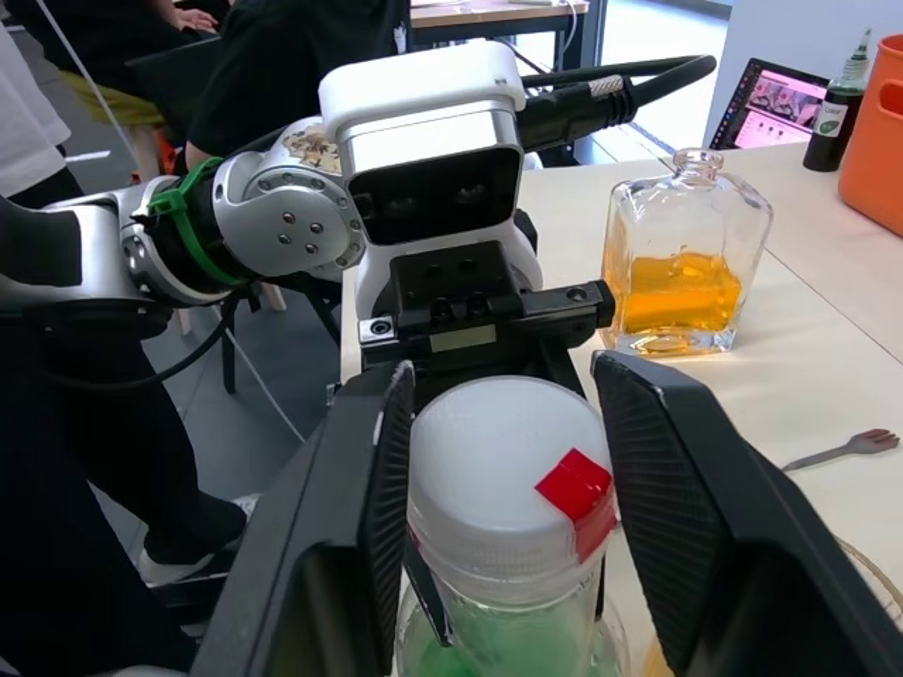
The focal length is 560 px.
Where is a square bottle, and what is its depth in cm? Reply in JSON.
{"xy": [686, 265], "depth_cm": 36.2}
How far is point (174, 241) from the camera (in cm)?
25.4
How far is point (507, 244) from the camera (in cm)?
16.6
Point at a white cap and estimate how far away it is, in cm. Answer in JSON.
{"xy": [494, 452], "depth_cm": 9.7}
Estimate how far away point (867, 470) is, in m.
0.32
